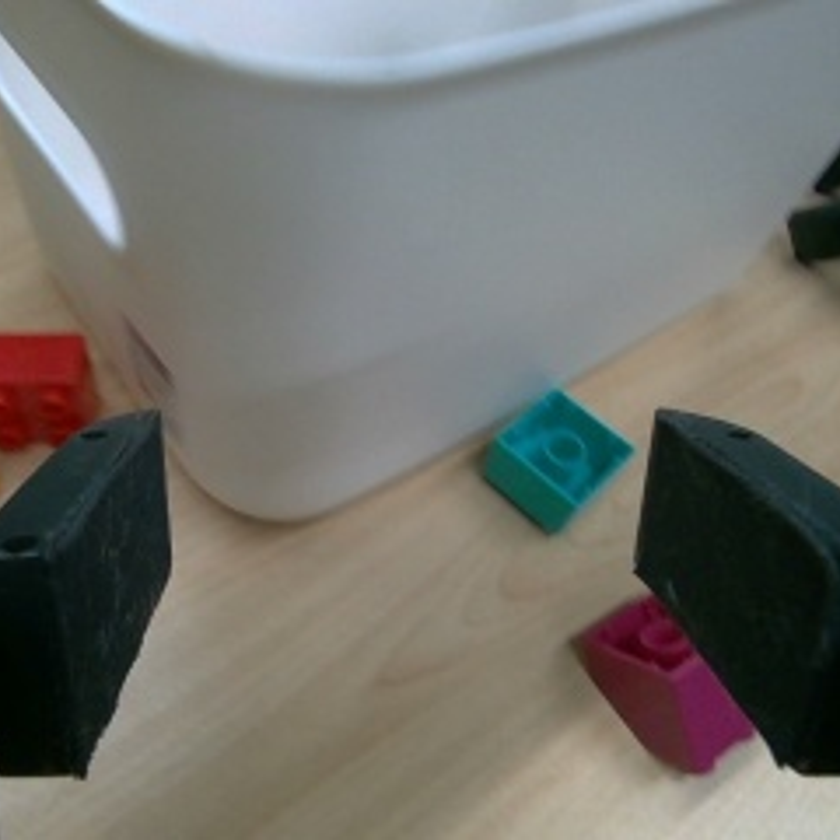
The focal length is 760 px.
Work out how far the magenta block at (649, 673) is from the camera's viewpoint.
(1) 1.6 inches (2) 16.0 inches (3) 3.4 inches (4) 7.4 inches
4
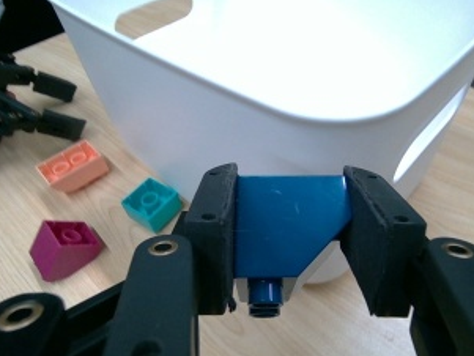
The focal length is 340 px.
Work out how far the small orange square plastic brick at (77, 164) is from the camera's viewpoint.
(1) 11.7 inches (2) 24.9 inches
1
